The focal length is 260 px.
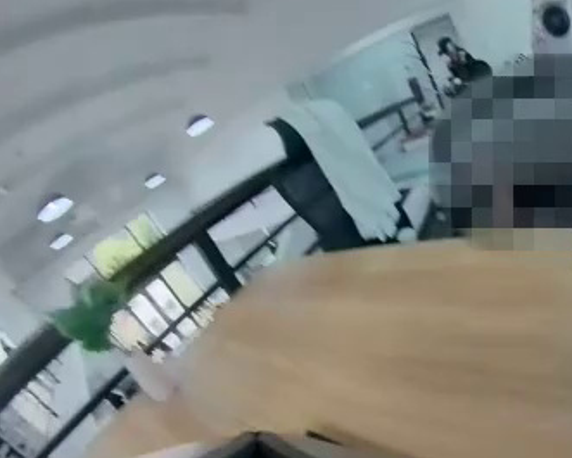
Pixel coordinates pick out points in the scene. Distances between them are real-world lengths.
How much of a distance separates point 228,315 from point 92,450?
0.467m

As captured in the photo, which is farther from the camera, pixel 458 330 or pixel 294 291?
pixel 294 291

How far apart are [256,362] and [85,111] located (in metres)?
5.075

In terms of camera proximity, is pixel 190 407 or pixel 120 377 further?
pixel 120 377

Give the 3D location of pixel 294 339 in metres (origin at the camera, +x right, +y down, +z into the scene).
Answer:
(0.019, 0.198, 0.442)

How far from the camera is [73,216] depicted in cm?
474.0

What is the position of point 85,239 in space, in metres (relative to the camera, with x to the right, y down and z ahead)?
(-4.336, -0.009, 4.793)

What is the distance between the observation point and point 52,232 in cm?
439.4

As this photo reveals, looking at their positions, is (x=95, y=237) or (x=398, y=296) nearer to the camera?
(x=398, y=296)

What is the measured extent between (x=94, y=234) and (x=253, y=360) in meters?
6.097

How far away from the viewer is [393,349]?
1.069 feet

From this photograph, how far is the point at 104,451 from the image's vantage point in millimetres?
308

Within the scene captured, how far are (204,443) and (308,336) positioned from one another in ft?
0.828

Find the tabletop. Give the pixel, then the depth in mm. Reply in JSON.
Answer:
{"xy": [439, 344], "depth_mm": 299}

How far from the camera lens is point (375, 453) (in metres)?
0.200

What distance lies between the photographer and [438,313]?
0.349 meters

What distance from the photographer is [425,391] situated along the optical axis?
246mm

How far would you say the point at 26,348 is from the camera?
0.386 m
